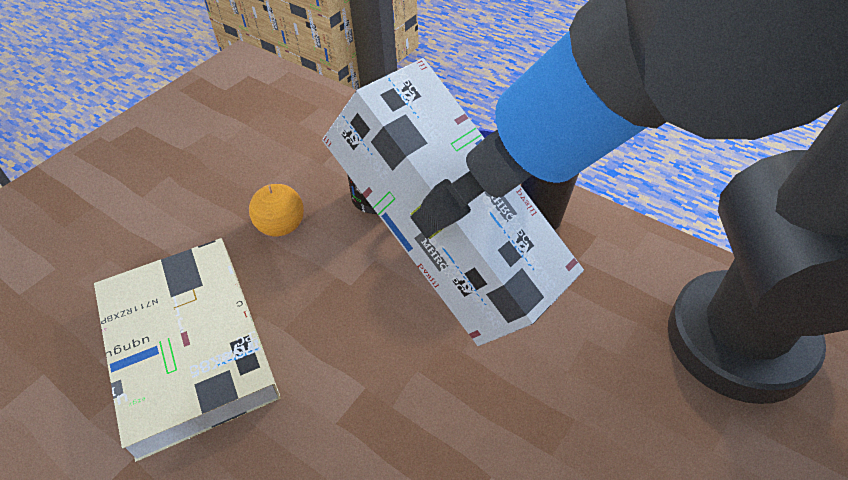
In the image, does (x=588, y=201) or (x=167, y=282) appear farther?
(x=588, y=201)

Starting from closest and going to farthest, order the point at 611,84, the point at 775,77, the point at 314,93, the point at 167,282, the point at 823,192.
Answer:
the point at 775,77 < the point at 611,84 < the point at 823,192 < the point at 167,282 < the point at 314,93

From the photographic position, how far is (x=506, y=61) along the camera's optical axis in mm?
2527

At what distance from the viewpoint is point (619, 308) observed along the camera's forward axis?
0.653 m

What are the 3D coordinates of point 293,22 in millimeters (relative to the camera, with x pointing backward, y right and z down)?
(-2212, -466, -777)

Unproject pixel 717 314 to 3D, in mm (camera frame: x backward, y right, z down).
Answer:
(-578, 274, 69)

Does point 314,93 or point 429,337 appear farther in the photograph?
point 314,93

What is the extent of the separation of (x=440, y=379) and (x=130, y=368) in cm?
29.5

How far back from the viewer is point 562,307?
656 millimetres

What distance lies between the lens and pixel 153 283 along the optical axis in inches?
25.72

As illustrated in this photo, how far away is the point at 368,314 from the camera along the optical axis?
2.156 feet

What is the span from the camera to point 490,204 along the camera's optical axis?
0.461 meters

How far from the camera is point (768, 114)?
11.11 inches

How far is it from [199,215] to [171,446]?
294 millimetres

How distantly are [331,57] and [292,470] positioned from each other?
6.165 ft

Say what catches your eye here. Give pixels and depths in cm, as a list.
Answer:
- book [181,349]: 60.0 cm

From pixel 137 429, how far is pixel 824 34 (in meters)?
0.569

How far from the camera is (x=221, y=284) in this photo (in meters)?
0.650
